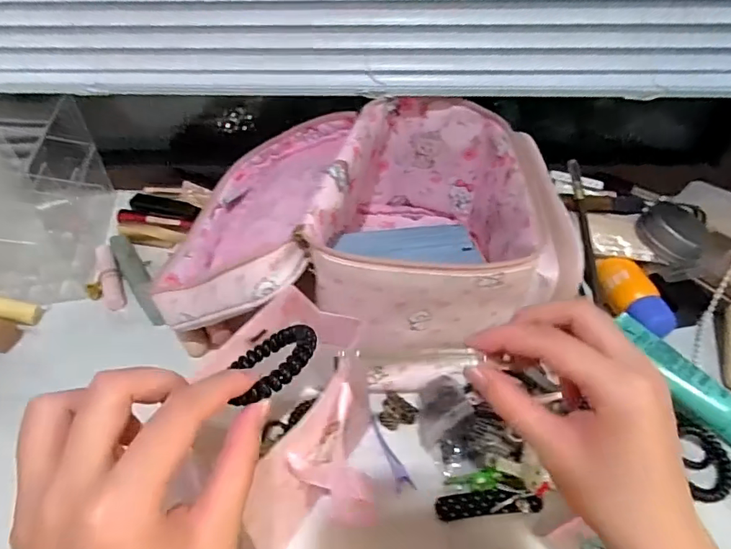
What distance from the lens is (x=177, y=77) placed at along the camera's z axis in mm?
490

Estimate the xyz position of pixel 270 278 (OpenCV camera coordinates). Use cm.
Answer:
(-6.3, 0.3, 32.9)

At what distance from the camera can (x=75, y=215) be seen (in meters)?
0.553

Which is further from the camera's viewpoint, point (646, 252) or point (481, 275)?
point (646, 252)

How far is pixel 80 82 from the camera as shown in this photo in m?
0.465

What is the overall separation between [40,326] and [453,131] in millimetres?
425

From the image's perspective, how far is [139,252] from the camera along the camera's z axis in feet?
1.751

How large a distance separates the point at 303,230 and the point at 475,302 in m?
0.122

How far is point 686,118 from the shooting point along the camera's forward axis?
22.11 inches

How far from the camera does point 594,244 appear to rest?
1.455 ft

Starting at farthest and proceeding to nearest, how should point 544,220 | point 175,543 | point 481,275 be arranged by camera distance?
point 544,220
point 481,275
point 175,543

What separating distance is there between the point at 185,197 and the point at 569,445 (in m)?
0.443

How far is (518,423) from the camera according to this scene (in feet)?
0.756

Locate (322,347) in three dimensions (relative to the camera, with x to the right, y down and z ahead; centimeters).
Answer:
(-2.9, 5.0, 33.6)

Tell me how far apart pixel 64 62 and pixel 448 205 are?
39.8 cm

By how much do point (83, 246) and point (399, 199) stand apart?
34.1 centimetres

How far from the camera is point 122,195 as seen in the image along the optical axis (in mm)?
604

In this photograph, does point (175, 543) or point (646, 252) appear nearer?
point (175, 543)

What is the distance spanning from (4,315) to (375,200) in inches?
14.65

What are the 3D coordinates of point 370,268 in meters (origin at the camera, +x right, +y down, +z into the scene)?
(0.003, -0.004, 0.303)

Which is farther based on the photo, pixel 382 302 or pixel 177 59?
pixel 177 59

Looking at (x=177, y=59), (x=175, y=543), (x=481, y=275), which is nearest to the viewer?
(x=175, y=543)

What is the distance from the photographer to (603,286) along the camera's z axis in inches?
17.08
